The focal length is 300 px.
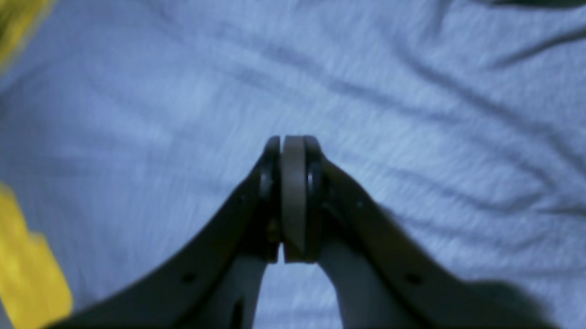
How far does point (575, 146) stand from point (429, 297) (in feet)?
0.717

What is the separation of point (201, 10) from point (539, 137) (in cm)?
32.4

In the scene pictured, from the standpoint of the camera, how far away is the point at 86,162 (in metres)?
0.316

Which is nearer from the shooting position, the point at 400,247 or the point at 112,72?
the point at 400,247

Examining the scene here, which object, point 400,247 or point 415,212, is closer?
point 400,247

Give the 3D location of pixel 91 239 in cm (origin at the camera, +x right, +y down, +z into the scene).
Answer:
(-19.5, 7.3, 29.0)

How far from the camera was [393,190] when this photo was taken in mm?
221

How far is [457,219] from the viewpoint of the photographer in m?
0.205

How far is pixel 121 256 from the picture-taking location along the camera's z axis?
275 millimetres

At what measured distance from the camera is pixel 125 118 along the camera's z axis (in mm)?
315

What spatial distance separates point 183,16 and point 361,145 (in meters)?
0.241

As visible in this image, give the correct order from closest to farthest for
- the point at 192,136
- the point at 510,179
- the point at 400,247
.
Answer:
the point at 400,247
the point at 510,179
the point at 192,136

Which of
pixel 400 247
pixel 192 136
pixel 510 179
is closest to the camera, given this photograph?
pixel 400 247

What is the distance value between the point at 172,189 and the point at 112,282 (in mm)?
99

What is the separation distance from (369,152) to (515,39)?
13.7 centimetres

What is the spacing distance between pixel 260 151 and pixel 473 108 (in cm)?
16.8

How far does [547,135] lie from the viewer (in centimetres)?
20.1

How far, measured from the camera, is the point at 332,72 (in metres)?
0.260

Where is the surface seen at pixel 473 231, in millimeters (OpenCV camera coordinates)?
(123, 46, 200)

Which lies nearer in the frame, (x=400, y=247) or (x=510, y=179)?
(x=400, y=247)

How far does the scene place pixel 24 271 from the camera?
12.04 inches

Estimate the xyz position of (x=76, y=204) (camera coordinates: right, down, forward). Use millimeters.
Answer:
(-219, 41, 306)

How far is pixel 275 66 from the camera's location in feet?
0.909
